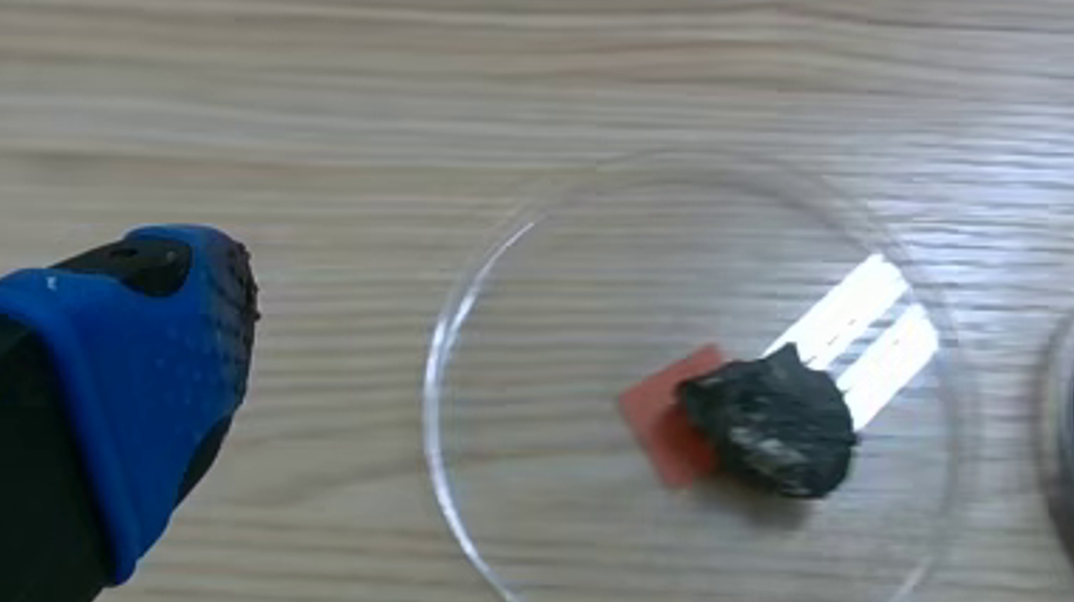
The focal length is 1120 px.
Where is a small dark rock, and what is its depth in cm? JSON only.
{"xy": [775, 422], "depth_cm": 17.9}
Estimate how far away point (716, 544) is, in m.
0.187
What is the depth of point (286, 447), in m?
0.190
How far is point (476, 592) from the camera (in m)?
0.182
